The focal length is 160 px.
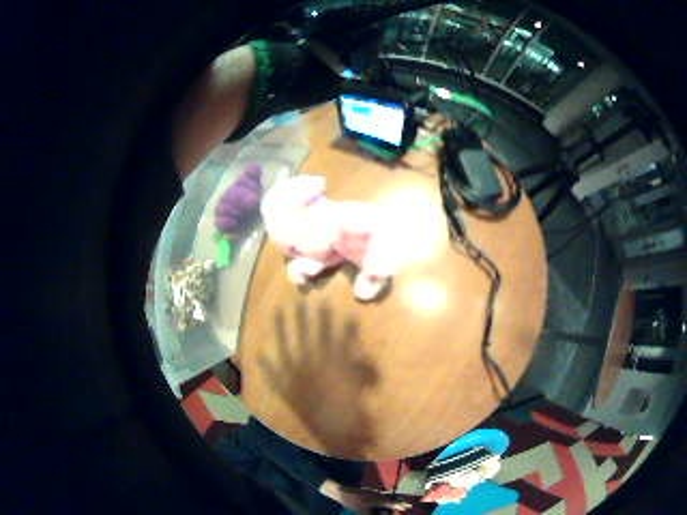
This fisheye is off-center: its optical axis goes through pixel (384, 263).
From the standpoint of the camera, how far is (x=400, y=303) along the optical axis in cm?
22.0

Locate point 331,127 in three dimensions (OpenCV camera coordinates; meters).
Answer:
(-0.114, -0.296, 0.275)

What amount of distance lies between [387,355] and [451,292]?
12.7 cm

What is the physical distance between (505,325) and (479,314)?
58mm

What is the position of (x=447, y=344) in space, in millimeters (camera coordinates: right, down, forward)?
(91, 117, 209)

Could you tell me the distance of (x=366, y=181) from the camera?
245 millimetres

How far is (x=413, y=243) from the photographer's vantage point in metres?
0.23

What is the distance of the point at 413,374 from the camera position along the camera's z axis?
0.667 feet

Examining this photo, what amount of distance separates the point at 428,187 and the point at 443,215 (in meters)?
0.05

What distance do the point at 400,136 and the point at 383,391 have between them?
38.8cm

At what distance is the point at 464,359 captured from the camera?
0.672 feet

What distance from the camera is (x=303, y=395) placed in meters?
0.20

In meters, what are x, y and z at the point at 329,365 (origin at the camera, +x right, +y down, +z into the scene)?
(-0.080, 0.151, 0.206)

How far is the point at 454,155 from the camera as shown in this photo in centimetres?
22.5

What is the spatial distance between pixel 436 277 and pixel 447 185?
0.501ft

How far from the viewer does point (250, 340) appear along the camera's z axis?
0.21 m

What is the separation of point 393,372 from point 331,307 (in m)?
0.13

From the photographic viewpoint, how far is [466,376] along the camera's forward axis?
0.20 meters
